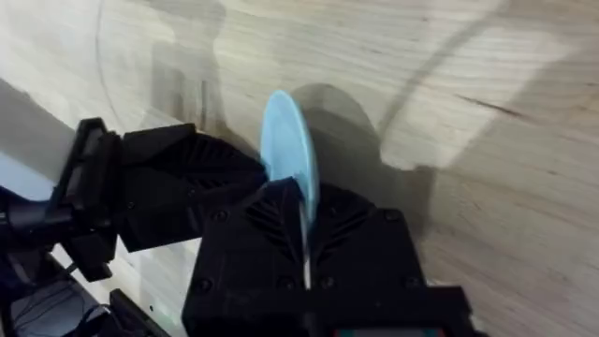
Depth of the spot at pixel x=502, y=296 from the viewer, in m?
Around 0.200 meters

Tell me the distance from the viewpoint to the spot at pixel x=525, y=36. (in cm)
Around 16.6 centimeters

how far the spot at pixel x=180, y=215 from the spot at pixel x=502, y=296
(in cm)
Around 20.0 centimeters

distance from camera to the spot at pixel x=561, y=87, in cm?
Around 16.3 centimeters

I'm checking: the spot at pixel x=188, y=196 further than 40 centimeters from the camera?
No

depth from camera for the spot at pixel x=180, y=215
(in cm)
Around 21.6 centimeters

